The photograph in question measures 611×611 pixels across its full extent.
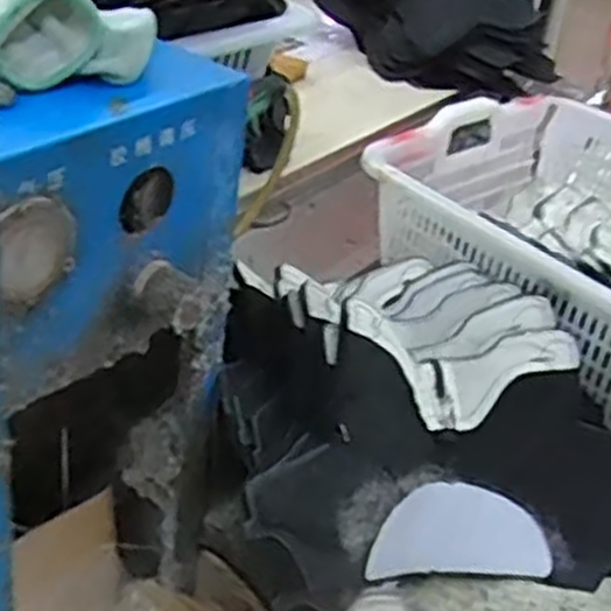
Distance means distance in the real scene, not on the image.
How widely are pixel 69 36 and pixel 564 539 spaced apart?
534mm

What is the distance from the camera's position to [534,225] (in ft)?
3.36

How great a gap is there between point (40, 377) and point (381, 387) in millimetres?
271

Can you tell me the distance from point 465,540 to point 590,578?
11.0 cm

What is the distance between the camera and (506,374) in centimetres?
71.4

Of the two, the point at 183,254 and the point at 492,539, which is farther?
the point at 492,539

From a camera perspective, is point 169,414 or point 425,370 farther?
point 425,370

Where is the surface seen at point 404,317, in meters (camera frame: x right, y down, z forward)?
(0.082, 0.009, 0.752)

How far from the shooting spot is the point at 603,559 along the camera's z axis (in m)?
0.74

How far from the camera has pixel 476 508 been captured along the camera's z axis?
702 millimetres

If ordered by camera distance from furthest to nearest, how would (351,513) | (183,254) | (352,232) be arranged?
1. (352,232)
2. (351,513)
3. (183,254)

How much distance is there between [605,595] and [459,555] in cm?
12.1

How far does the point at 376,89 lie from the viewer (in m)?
1.53

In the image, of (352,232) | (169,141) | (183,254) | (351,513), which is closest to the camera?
(169,141)

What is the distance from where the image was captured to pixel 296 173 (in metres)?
1.17

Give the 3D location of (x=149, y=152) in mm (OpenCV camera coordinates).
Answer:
(-82, -80, 457)

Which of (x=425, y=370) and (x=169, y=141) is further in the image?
(x=425, y=370)

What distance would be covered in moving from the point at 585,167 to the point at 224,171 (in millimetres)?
803

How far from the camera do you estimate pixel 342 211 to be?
3.807 feet

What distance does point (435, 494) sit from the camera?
2.256 ft

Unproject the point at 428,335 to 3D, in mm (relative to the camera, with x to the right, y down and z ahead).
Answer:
(98, 23, 729)

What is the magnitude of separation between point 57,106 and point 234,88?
105 millimetres

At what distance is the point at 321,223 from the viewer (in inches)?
45.70
